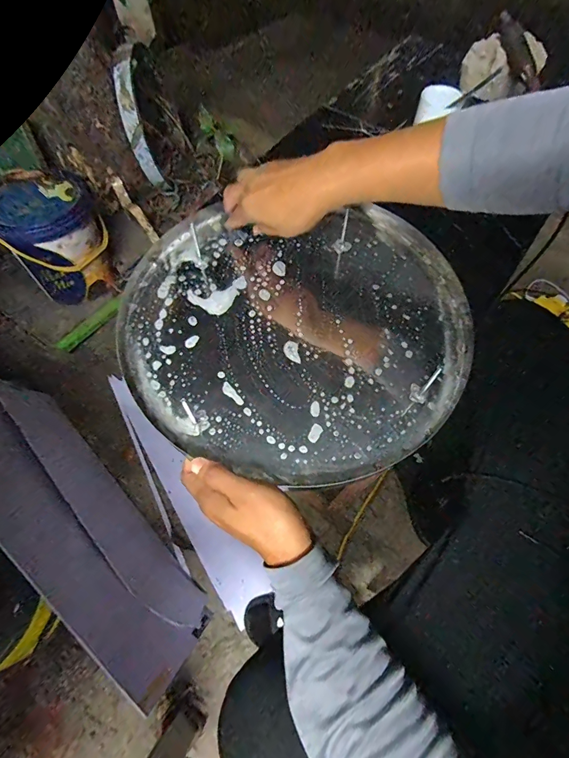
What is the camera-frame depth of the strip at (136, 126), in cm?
95.1
